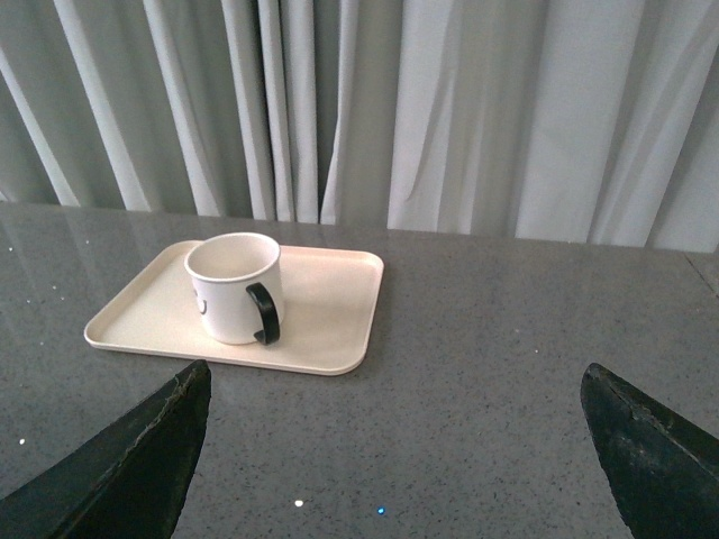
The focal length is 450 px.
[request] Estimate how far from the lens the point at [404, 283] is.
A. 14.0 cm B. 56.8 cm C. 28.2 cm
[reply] B. 56.8 cm
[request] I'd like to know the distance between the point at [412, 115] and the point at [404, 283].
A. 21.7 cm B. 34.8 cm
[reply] A. 21.7 cm
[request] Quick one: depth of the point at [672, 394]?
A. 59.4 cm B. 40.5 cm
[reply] B. 40.5 cm
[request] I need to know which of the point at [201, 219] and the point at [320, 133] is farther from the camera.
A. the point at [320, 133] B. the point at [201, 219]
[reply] B. the point at [201, 219]
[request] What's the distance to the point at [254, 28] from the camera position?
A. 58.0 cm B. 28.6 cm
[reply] A. 58.0 cm
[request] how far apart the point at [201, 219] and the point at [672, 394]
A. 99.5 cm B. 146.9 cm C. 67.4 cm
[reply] C. 67.4 cm
